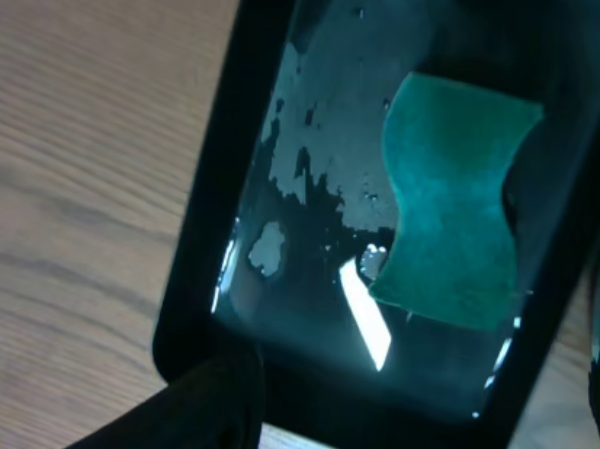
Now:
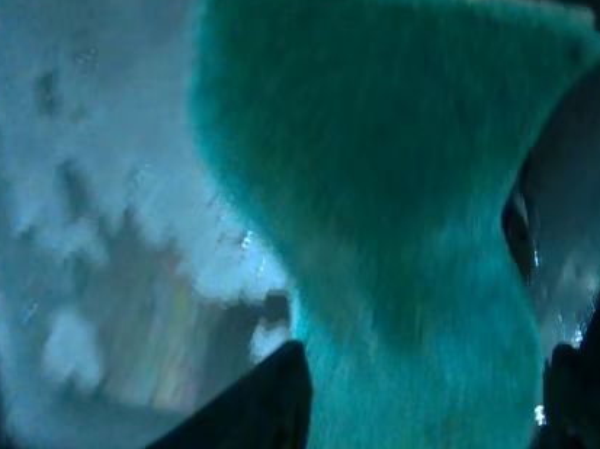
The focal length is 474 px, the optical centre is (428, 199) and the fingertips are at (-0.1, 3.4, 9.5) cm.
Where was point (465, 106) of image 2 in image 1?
[489, 133]
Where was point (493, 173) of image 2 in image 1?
[498, 163]
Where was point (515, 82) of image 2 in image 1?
[507, 130]
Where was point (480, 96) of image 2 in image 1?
[495, 130]
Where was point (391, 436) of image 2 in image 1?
[436, 287]
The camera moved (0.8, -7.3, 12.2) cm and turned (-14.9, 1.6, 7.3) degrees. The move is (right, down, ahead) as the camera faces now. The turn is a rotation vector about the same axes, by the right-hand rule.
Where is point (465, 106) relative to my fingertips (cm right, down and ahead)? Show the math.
Same point in image 1: (489, 133)
Lens distortion: small
Corrected for the turn = (489, 133) rotated by (14.9, -1.6, -7.3) degrees = (462, -7)
Parallax in y = -7 - 106 = -113 px
Pixels from centre = -7 - 199 = -206 px
Depth = (focal length × move down - pixels from centre × move ahead) / parallax = (474 × (-7.3) - (-206) × 12.2) / (-113) = (-3460.2 - (-2513.2)) / (-113) = -947 / (-113) = 8.4 cm
Right of the camera = (x - centre x) × depth / focal length = (465 - 428) × 8.4 / 474 = 0.7 cm
Down from the camera = (y - centre y) × depth / focal length = (106 - 199) × 8.4 / 474 = -1.6 cm
Offset = (right, down, depth) - fingertips = (0.7, -1.6, 8.4) - (-0.1, 3.4, 9.5) = (0.8, -5.0, -1.1) cm
Is that point where the fingertips would close? no
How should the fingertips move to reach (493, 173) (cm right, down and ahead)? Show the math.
Same point in image 1: (498, 163)
Lens distortion: small
Corrected for the turn = (498, 163) rotated by (14.9, -1.6, -7.3) degrees = (475, 26)
Parallax in y = 26 - 173 = -147 px
Pixels from centre = 26 - 199 = -173 px
Depth = (focal length × move down - pixels from centre × move ahead) / parallax = (474 × (-7.3) - (-173) × 12.2) / (-147) = (-3460.2 - (-2110.6)) / (-147) = -1349.6 / (-147) = 9.2 cm
Right of the camera = (x - centre x) × depth / focal length = (493 - 428) × 9.2 / 474 = 1.3 cm
Down from the camera = (y - centre y) × depth / focal length = (173 - 199) × 9.2 / 474 = -0.5 cm
Offset = (right, down, depth) - fingertips = (1.3, -0.5, 9.2) - (-0.1, 3.4, 9.5) = (1.4, -3.9, -0.3) cm
Is that point where the fingertips would close? no
